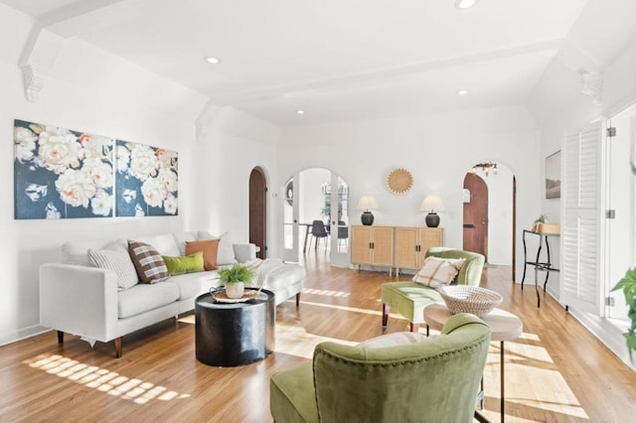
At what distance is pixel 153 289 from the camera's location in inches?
123

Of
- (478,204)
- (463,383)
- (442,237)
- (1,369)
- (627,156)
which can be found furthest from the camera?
(478,204)

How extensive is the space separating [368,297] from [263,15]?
347cm

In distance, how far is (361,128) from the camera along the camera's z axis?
6582 millimetres

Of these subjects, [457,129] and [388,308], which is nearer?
[388,308]

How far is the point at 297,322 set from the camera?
3641 millimetres

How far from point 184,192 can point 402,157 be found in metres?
3.78

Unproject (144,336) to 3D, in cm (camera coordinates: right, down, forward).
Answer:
(-160, 115, 324)

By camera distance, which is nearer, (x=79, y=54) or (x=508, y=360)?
(x=508, y=360)

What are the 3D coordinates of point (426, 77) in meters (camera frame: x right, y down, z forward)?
(1.32, -1.62, 4.25)

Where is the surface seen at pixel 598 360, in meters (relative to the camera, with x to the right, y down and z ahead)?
(2.20, 1.17, 2.74)

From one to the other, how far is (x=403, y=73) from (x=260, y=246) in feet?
15.0

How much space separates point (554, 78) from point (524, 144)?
177cm

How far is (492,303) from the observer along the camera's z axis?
1.85 meters

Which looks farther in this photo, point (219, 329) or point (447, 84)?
point (447, 84)

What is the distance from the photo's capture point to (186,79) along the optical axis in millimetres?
4328

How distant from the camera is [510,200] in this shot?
23.6 ft

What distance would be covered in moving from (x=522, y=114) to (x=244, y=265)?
494cm

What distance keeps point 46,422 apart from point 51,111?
2776mm

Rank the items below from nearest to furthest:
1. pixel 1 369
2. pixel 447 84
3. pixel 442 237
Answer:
pixel 1 369, pixel 447 84, pixel 442 237

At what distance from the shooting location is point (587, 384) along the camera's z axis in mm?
2383

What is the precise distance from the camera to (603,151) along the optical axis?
319 centimetres

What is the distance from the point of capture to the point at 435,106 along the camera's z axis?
5.57 meters
